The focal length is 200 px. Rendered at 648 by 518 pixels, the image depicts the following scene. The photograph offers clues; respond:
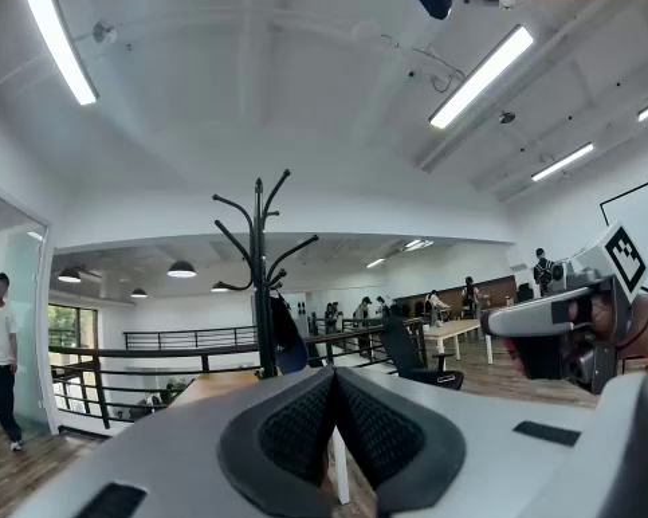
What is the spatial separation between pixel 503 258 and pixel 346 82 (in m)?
4.985

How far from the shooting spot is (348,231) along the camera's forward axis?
241.5cm

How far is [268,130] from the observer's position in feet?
8.078

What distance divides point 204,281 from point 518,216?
854.2cm

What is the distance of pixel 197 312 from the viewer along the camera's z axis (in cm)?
563.6

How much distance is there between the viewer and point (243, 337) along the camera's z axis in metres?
6.092

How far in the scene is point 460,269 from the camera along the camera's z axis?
482.1 cm

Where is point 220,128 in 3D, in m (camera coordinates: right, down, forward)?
(-1.341, -1.695, 2.234)

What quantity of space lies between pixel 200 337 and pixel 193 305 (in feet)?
3.376

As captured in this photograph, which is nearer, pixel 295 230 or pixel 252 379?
pixel 252 379

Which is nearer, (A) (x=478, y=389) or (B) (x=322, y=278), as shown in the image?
(A) (x=478, y=389)

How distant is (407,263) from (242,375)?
5601mm

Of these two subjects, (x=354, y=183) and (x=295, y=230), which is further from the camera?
(x=354, y=183)

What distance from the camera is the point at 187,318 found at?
5482 mm

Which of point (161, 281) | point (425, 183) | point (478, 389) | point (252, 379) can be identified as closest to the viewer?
point (252, 379)

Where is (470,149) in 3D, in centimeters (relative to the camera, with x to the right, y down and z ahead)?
(238.7, -185.1, 266.8)

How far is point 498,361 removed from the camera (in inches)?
97.30

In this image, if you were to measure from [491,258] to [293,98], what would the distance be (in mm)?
5351

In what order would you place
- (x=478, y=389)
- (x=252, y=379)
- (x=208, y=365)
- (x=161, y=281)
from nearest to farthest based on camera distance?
1. (x=252, y=379)
2. (x=208, y=365)
3. (x=478, y=389)
4. (x=161, y=281)

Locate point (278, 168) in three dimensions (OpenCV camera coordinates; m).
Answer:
(-0.571, -1.127, 2.389)

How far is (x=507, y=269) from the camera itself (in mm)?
3820

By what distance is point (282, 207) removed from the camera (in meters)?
2.274

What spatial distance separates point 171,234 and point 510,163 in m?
5.427
